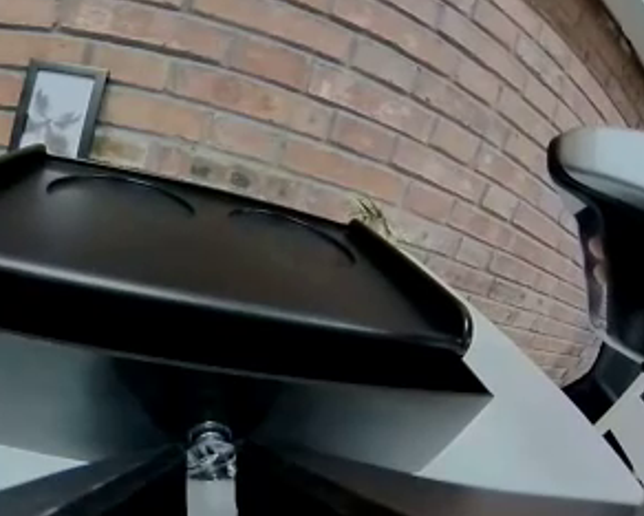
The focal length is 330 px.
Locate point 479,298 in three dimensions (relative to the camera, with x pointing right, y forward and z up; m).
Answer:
(0.384, 0.827, -0.094)

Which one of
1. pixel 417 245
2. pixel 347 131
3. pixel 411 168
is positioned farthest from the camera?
pixel 417 245

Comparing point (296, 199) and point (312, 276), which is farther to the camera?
point (296, 199)

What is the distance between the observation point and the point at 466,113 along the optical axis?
590 mm

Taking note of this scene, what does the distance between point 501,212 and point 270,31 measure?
0.583 m

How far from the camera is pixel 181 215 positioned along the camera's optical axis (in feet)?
0.534

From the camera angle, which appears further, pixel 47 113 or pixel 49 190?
pixel 47 113

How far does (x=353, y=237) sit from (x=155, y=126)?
0.334 m

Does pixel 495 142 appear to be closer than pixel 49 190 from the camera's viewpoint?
No

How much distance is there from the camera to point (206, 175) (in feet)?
1.523

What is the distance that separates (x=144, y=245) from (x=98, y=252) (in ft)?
0.067

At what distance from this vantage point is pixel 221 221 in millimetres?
178

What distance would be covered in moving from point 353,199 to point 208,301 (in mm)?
486

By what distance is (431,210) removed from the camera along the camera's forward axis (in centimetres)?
65.0

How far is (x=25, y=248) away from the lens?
0.089 meters

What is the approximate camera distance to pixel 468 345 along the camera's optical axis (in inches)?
6.71

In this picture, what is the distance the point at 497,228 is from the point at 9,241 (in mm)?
825

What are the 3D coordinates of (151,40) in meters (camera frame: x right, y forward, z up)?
(-0.203, 0.356, 0.296)

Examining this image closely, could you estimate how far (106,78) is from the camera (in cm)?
34.5

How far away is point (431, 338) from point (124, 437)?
0.140 meters

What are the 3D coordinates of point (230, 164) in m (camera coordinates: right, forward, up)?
(-0.129, 0.472, 0.141)

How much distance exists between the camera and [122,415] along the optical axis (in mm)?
93

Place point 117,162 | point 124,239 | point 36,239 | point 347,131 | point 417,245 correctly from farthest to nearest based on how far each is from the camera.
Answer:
point 417,245 → point 347,131 → point 117,162 → point 124,239 → point 36,239
